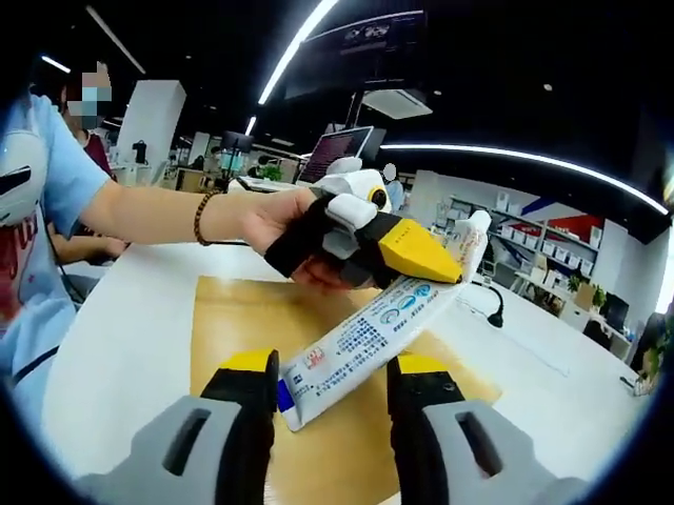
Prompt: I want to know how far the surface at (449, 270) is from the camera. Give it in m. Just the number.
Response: 0.102

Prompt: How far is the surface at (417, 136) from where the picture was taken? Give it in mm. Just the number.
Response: 3988

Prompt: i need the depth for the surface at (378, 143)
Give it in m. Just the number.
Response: 1.769

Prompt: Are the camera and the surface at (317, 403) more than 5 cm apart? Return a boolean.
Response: True

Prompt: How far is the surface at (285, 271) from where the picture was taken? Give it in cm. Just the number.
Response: 19.1

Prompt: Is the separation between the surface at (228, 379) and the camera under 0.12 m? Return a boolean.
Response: True

